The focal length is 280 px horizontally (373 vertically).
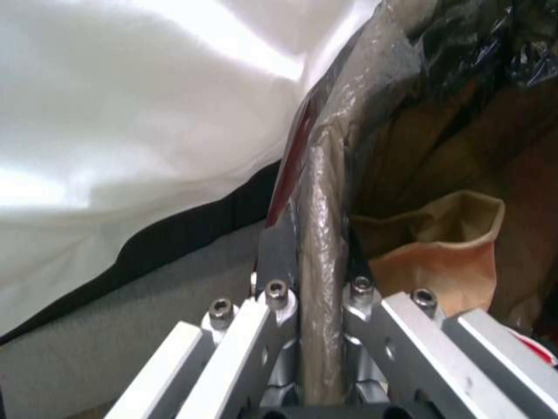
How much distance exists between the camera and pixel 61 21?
15.3 centimetres

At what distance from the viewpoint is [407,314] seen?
0.083 metres

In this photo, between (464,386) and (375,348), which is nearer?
(464,386)

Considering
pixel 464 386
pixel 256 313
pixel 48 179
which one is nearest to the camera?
pixel 464 386

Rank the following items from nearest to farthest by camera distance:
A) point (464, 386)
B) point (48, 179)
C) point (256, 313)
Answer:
point (464, 386) < point (256, 313) < point (48, 179)

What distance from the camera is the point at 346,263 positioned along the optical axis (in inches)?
4.19

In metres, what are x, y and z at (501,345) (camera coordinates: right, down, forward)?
(0.059, 0.027, 0.074)

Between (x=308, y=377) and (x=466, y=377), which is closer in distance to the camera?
(x=466, y=377)

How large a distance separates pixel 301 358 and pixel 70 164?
0.184 meters

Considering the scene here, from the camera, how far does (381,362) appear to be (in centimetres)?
9.2

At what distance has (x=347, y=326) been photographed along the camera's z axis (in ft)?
0.330

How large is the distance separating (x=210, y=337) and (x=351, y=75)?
94mm

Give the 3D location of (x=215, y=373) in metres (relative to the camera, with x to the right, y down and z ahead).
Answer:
(-0.016, 0.031, 0.072)

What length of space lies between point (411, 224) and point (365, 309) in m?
0.140

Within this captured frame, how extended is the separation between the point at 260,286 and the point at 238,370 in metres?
0.034

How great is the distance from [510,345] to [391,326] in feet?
0.097

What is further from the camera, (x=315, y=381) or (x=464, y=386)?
(x=315, y=381)

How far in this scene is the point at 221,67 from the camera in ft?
0.652

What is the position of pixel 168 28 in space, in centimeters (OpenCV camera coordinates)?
(-6.8, -8.6, 17.5)

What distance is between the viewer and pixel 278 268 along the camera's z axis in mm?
110

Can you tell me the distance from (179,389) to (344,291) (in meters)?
0.059

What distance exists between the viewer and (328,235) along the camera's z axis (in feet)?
0.336

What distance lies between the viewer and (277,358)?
0.322ft
